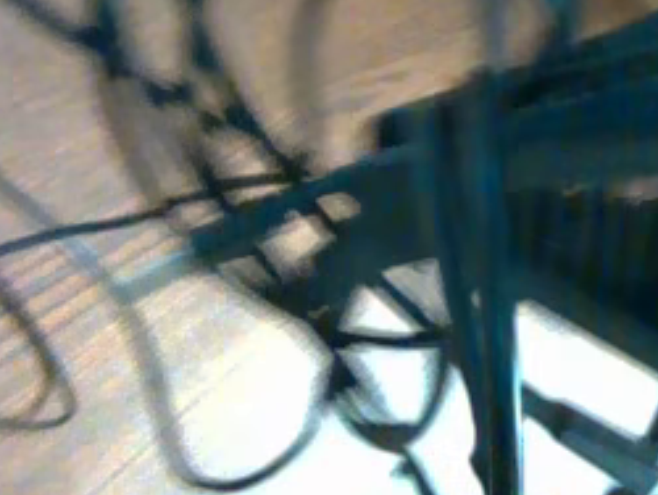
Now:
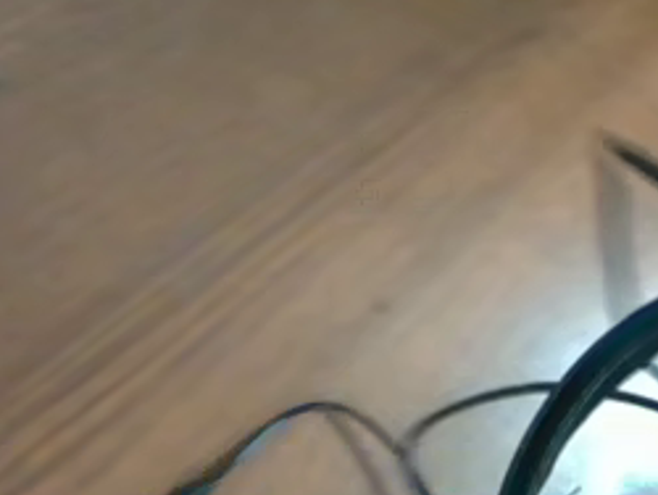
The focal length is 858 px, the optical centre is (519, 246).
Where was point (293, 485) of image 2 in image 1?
out of view
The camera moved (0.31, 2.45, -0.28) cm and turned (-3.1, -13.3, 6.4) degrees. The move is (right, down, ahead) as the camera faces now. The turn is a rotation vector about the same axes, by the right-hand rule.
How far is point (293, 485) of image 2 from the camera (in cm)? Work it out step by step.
In image 1: out of view, so can't triangulate
Estimated depth ≈ 39.4 cm
